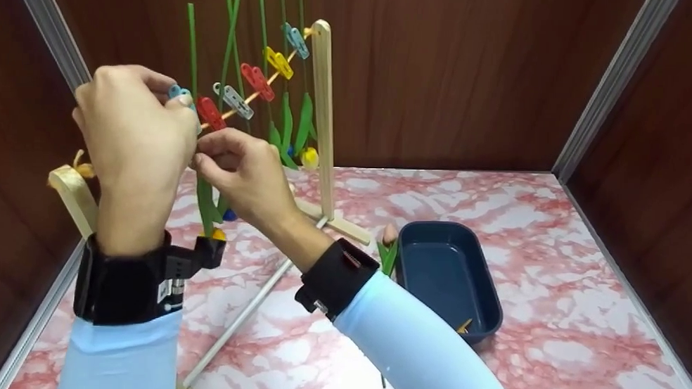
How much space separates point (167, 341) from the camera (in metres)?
0.306

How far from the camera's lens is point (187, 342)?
2.161ft

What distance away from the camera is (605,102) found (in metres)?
0.864

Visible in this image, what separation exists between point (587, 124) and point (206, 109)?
92.0 cm

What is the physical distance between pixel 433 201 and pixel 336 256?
60.1 centimetres

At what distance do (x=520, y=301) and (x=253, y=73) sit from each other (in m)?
0.646

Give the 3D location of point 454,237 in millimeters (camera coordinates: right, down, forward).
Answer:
(225, 88, 770)

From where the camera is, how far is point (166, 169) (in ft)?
0.902

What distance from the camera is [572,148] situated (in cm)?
96.8

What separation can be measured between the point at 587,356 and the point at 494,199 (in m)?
0.389

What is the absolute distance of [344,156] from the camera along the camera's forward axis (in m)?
1.013

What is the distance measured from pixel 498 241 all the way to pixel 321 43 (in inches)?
23.16

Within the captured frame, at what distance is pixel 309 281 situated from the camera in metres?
0.375

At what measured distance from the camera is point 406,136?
0.965 m

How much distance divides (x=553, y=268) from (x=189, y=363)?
2.408 ft

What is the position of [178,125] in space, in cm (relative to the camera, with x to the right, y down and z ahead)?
(-13.2, -5.5, 29.0)

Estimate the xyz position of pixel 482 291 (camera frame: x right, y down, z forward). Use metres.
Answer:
(0.264, 0.185, 0.720)

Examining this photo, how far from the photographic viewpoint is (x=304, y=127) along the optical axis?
24.05 inches
